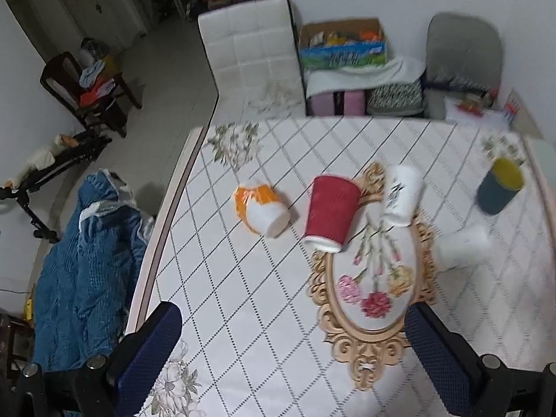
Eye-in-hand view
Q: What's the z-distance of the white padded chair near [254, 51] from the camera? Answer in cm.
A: Around 103.5 cm.
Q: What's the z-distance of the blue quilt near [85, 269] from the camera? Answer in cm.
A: Around 77.4 cm.
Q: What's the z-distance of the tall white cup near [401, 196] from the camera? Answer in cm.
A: Around 42.9 cm.
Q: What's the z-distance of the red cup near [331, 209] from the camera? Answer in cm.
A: Around 43.1 cm.
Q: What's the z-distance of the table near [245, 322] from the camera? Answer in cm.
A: Around 43.5 cm.
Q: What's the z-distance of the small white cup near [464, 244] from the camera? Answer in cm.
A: Around 36.8 cm.
